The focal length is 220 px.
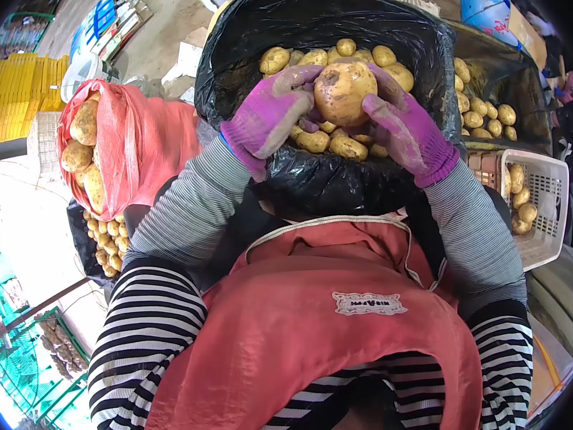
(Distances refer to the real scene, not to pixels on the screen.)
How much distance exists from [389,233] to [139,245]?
0.36 meters

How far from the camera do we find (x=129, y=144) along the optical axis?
30.8 centimetres

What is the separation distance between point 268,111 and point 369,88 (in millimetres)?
105

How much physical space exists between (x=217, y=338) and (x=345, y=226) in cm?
27.9

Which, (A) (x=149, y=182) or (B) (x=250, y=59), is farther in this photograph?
(B) (x=250, y=59)

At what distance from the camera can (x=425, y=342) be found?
10.2cm

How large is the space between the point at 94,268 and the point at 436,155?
143.3 centimetres

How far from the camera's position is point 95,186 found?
1.035ft

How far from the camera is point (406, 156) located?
0.21 meters

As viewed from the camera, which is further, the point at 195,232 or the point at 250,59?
the point at 250,59

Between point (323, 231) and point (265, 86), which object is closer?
point (265, 86)

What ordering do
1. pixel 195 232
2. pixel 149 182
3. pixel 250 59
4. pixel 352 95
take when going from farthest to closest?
1. pixel 250 59
2. pixel 149 182
3. pixel 195 232
4. pixel 352 95

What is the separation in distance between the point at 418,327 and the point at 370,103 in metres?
0.20

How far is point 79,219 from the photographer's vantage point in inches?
30.13

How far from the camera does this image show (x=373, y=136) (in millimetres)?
262

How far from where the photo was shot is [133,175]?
1.102ft

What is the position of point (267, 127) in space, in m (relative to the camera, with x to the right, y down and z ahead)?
(-0.018, -0.082, 0.194)

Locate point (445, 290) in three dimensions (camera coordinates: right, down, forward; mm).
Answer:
(255, 117, 266)

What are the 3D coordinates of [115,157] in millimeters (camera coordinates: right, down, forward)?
(-301, -104, 293)

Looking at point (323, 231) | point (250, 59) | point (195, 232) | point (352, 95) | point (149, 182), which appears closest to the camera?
point (352, 95)

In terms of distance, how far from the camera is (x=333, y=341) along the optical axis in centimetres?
12.6

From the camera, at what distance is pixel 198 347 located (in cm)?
13.2

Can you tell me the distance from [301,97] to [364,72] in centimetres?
7.0
